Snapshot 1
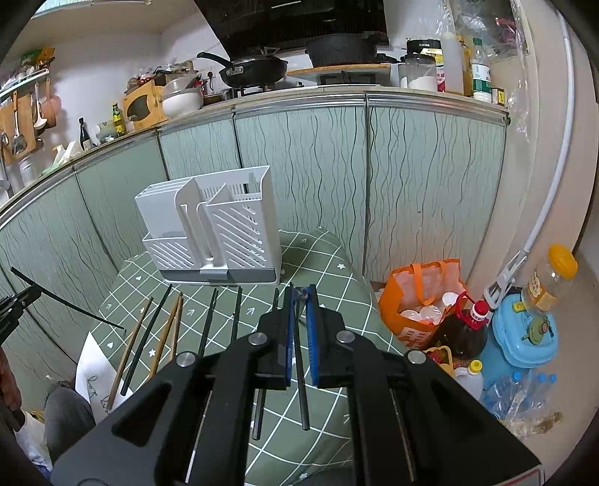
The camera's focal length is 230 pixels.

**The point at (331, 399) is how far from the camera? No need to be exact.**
I'd say 9 in.

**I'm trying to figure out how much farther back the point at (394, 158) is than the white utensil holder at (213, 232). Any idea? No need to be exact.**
Depth difference is 10 in.

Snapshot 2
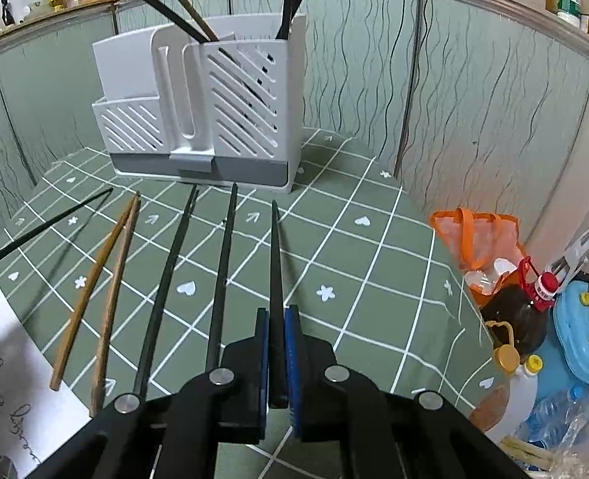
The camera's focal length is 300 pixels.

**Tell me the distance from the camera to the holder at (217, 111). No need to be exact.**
11 in, roughly.

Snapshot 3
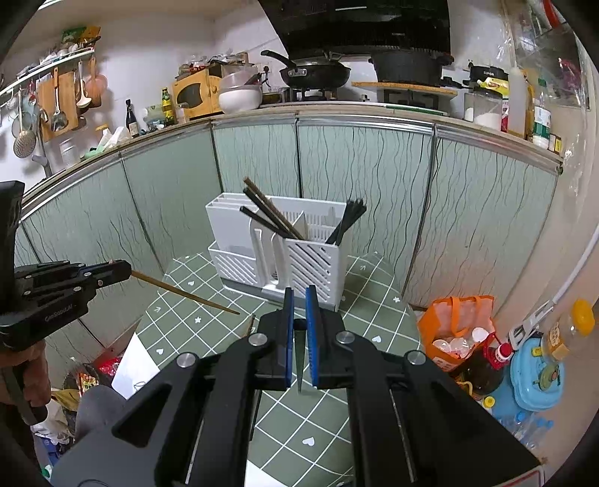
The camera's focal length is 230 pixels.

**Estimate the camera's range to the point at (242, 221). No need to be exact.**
Its depth is about 14 in.

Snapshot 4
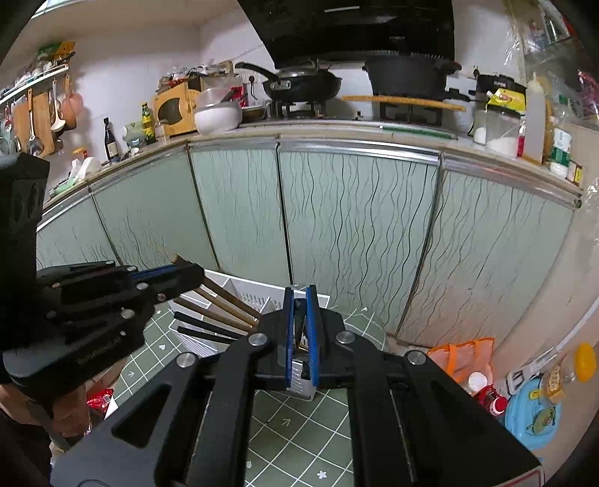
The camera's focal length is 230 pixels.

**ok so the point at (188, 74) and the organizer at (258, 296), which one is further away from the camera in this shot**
My answer is the point at (188, 74).

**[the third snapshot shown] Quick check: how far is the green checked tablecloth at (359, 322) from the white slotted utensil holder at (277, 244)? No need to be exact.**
approx 8 in

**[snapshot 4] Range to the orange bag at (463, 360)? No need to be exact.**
About 19 in from the camera.

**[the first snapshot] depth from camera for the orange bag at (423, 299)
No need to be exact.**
Looks like 23 in.

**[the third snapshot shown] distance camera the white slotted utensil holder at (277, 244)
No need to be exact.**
Roughly 13 in from the viewpoint.

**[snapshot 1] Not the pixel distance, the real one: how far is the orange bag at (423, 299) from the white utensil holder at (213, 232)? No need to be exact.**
Looks like 23 in.

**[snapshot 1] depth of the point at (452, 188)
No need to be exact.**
The camera is 22 in from the point at (452, 188).

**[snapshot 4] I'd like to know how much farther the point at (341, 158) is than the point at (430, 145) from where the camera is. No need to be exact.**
The point at (341, 158) is 5 in farther back.

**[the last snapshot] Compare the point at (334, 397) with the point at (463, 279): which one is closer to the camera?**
The point at (334, 397) is nearer.

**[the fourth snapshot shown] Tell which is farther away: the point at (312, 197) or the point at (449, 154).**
It would be the point at (312, 197).

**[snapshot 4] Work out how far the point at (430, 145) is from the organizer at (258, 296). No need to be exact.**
I get 19 in.

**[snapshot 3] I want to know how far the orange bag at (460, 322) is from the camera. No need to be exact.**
Looks like 22 in.

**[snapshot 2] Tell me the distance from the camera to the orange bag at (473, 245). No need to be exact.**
It's roughly 23 in from the lens.

